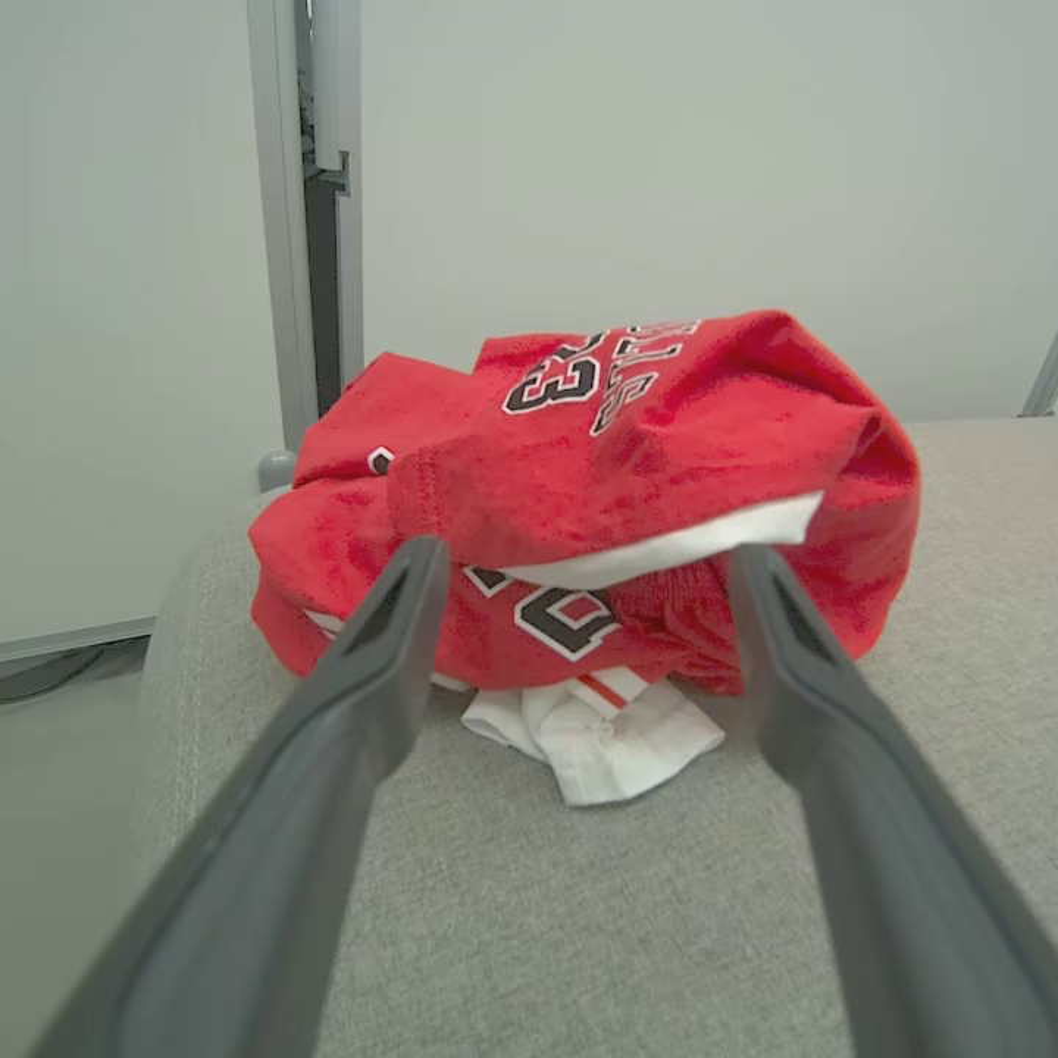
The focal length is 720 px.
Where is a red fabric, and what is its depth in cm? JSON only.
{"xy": [616, 435], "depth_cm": 17.8}
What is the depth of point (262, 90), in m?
0.52
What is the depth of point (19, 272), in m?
0.51
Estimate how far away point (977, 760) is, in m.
0.25
